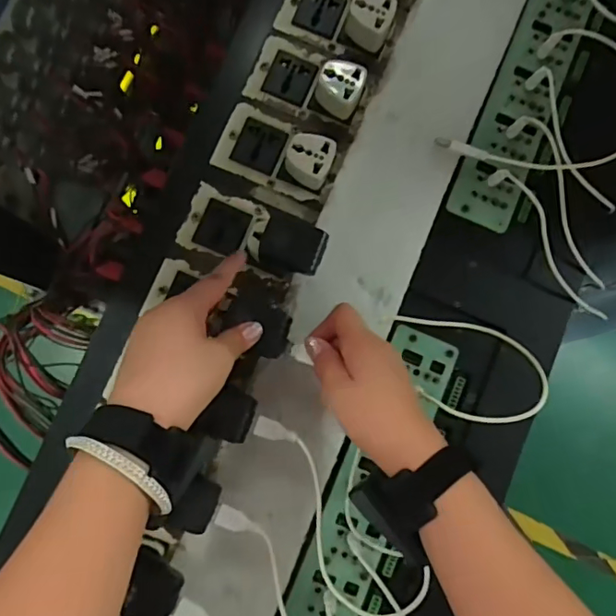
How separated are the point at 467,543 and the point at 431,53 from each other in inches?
16.26

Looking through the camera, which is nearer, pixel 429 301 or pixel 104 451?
pixel 104 451

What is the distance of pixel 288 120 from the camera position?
476 mm

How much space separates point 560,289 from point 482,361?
0.09 metres

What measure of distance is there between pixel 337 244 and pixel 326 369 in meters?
0.12

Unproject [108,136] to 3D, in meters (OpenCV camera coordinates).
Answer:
(-0.193, -0.166, 0.514)

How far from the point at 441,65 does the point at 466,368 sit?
0.28 meters

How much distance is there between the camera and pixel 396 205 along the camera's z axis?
0.47 meters

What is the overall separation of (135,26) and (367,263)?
12.38 inches

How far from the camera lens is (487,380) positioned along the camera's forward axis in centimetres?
46.4

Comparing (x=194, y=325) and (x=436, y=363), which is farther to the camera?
(x=436, y=363)

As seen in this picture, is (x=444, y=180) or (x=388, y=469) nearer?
(x=388, y=469)

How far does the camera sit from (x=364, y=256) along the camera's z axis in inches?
18.27

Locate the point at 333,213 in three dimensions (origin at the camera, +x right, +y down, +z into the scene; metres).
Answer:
(0.022, -0.083, 0.465)

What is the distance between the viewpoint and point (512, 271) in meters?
0.48

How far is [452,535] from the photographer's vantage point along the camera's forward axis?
35.1cm

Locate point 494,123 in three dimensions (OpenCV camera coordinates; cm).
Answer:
(17.3, -17.2, 49.2)

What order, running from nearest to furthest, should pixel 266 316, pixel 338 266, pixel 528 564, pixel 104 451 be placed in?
pixel 104 451, pixel 528 564, pixel 266 316, pixel 338 266

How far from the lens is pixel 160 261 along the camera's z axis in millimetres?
459

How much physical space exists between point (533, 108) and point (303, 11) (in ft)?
0.76

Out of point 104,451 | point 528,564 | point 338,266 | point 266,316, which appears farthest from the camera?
point 338,266

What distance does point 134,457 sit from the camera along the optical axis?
0.29m

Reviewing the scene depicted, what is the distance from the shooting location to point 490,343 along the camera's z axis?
0.48 metres
